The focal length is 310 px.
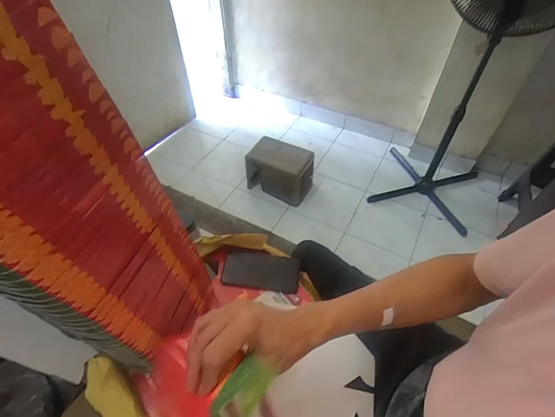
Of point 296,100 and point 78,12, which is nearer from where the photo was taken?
point 78,12

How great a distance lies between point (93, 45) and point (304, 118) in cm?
117.5

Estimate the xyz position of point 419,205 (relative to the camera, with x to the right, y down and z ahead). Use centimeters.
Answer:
(68.8, -1.5, 150.2)

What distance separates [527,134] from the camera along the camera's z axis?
1.40 meters

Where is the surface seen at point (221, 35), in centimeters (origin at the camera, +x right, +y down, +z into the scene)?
(-33.8, -104.8, 187.8)

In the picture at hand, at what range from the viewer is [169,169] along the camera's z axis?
165.4cm

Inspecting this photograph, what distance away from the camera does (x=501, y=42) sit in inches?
39.16

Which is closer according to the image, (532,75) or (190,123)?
(532,75)

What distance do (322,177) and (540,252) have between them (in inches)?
53.85

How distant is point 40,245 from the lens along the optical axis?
26.9cm

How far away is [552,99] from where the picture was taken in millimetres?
1280

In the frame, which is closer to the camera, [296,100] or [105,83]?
[105,83]

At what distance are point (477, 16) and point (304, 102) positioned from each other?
105.9 centimetres

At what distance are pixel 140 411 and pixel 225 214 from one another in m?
1.00

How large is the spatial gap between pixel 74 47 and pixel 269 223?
1307mm

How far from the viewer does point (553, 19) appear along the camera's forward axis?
2.780 ft

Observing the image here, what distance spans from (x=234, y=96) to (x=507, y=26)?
1.64 m

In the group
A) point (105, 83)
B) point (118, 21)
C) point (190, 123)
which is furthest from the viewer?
point (190, 123)

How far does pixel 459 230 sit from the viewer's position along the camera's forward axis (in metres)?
1.38

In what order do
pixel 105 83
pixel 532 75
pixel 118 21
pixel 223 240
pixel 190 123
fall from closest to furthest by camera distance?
pixel 223 240 < pixel 532 75 < pixel 118 21 < pixel 105 83 < pixel 190 123

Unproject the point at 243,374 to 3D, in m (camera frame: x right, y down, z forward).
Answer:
(-0.033, 0.159, 0.297)

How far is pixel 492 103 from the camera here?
127.3 centimetres

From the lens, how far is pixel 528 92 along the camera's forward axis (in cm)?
125.6
